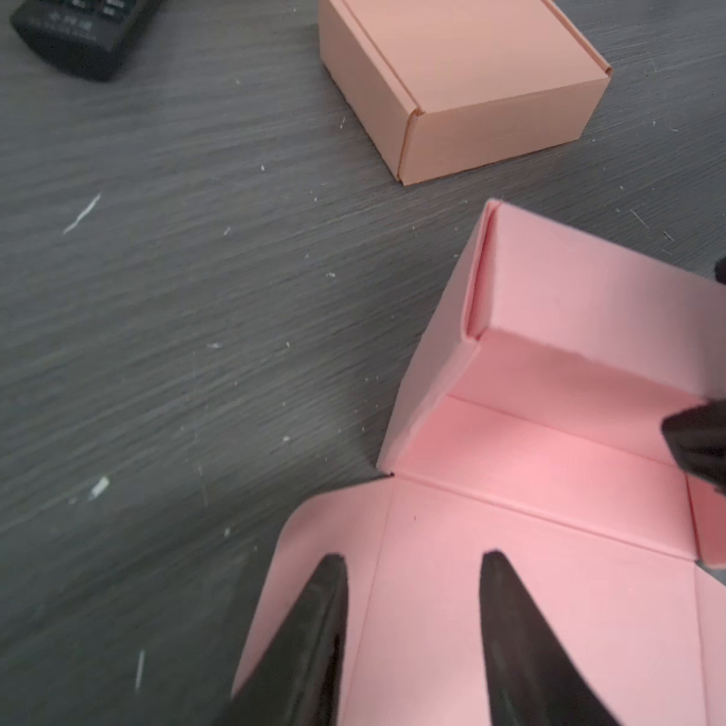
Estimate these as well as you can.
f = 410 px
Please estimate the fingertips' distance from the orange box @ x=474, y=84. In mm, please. 220 mm
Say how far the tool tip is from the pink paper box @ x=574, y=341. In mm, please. 64 mm
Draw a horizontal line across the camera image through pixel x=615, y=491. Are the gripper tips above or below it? below
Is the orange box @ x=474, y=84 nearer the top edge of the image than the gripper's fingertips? yes
